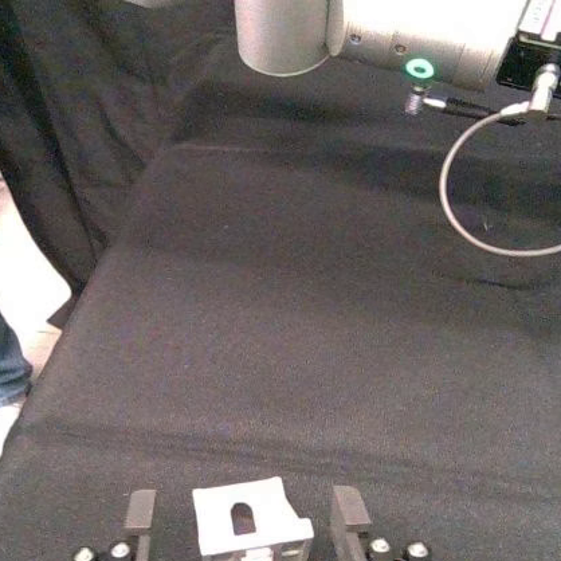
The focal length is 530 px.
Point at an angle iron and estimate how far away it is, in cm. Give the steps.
Location: (247, 536)
Edges: (199, 546), (313, 528)
Span in pixels = √((313 - 199)² + (546 - 528)²) = 115 px
True span ≈ 3.5 cm
Depth = focal length × true span / span in pixels = 530 × 3.5 / 115 = 16.1 cm
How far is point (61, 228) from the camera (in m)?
1.229
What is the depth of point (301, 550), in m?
0.170
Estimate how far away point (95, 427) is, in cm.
23.8
